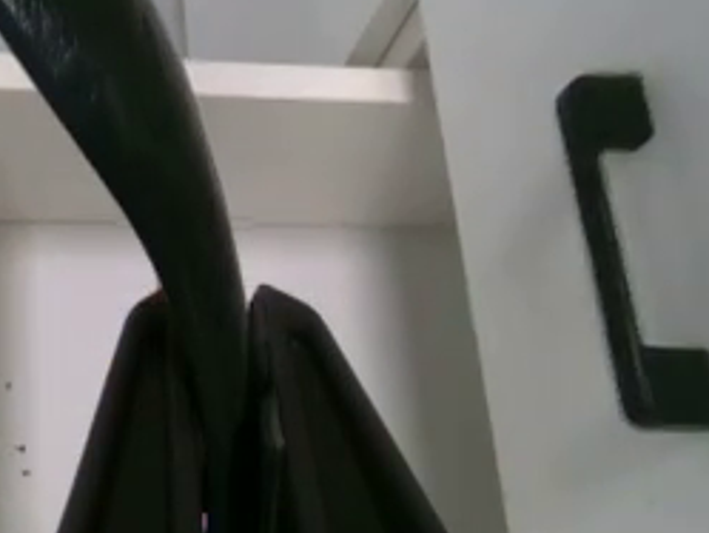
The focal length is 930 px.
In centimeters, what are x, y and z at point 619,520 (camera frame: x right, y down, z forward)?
(7.7, 7.6, 29.2)

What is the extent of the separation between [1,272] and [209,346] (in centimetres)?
43.6

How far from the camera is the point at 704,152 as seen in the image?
0.268m

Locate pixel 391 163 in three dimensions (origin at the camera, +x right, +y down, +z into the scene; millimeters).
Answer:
(16, -52, 505)

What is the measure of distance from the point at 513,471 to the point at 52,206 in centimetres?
28.6

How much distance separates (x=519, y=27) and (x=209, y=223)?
10.94 inches

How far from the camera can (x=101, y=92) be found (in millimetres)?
90

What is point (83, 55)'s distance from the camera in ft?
0.292

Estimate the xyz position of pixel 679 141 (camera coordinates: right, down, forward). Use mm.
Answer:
(85, -33, 277)

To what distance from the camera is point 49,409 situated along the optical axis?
0.475 m

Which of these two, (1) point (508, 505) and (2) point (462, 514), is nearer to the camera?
(1) point (508, 505)

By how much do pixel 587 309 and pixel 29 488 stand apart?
29.9 centimetres

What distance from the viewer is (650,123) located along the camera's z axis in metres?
0.287

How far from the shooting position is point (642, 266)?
286 millimetres

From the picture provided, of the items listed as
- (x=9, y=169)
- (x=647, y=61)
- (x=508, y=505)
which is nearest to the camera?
(x=647, y=61)

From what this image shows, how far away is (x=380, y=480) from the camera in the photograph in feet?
0.302

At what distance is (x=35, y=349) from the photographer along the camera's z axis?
0.485 m

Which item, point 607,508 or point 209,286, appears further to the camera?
point 607,508

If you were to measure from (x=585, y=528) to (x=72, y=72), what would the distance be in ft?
0.850

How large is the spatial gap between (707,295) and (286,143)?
0.830 feet

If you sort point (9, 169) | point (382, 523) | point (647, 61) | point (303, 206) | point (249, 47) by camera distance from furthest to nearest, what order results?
point (249, 47), point (303, 206), point (9, 169), point (647, 61), point (382, 523)

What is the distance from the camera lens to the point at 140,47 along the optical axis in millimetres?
93

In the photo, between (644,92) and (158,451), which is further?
(644,92)
